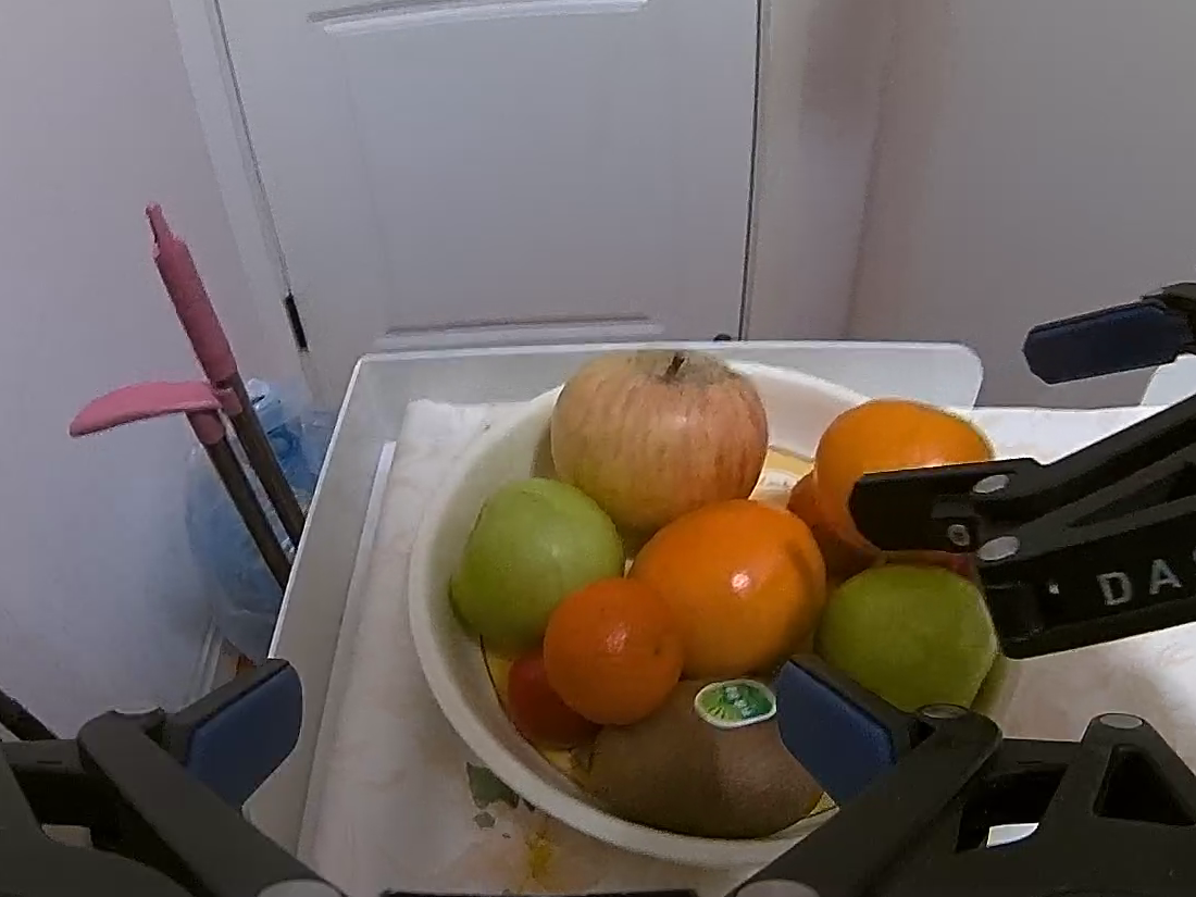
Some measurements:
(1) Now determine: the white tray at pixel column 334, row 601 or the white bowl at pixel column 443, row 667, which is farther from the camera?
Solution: The white tray
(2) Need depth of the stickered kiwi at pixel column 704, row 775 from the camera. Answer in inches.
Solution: 8 in
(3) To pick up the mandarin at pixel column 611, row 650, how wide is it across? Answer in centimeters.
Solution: 4 cm
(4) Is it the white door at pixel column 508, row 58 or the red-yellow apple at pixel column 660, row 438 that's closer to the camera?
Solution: The red-yellow apple
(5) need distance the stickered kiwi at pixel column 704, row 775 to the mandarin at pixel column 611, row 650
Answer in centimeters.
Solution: 4 cm
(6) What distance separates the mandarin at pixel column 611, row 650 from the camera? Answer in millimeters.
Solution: 192 mm
